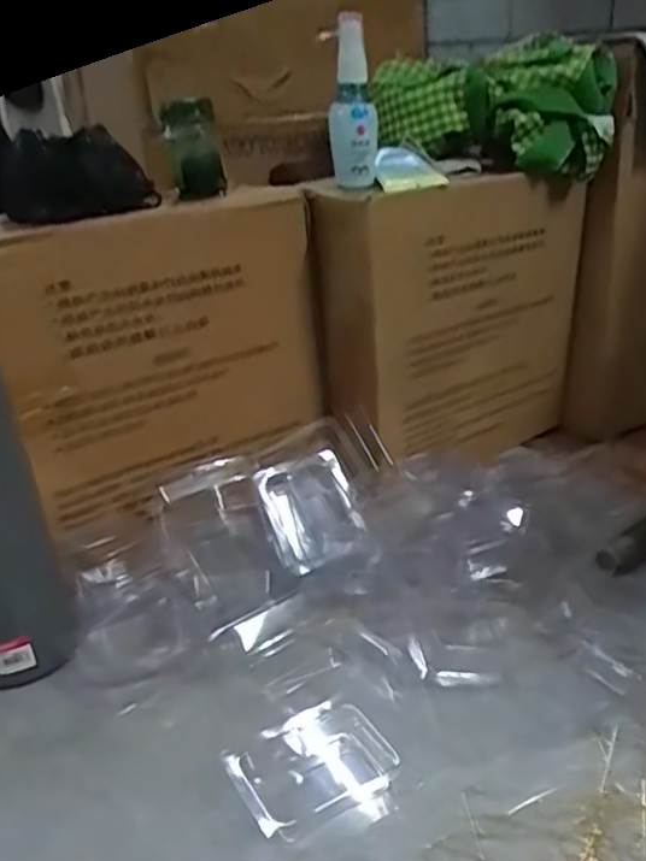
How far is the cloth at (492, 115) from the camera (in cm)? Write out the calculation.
Edge pixels: (371, 76), (613, 117)
True size ≈ 21.9 cm
Apparent size = √((613 − 371)² + (117 − 76)²) = 245 px
Focal length ≈ 760 px
Distance from the camera = focal length × true size / apparent size = 760 × 21.9 / 245 = 67.9 cm
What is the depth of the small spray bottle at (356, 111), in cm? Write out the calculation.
Edge pixels: (353, 11), (352, 189)
True size ≈ 13.9 cm
Apparent size = √((353 − 352)² + (189 − 11)²) = 178 px
Distance from the camera = focal length × true size / apparent size = 760 × 13.9 / 178 = 59.3 cm
